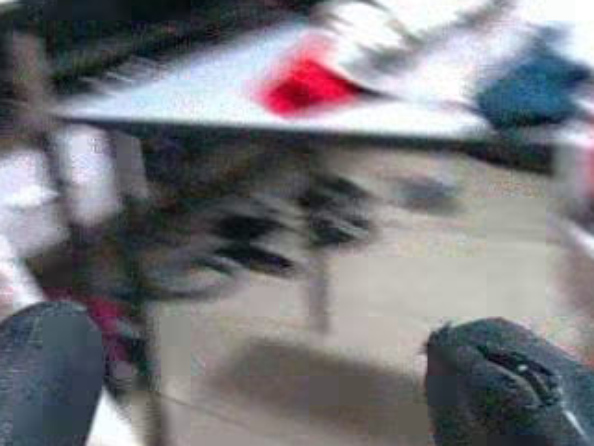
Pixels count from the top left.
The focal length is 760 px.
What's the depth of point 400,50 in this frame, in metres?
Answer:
Approximately 0.932 metres.
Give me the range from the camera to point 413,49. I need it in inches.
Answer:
The camera is 36.5 inches from point 413,49.
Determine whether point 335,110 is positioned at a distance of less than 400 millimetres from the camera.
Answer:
No
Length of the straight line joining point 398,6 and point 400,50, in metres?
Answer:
My estimate is 0.053 metres.
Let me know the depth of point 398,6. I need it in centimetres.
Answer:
Somewhere near 93.6 centimetres.
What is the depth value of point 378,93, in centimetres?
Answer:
I'd estimate 97.4 centimetres.
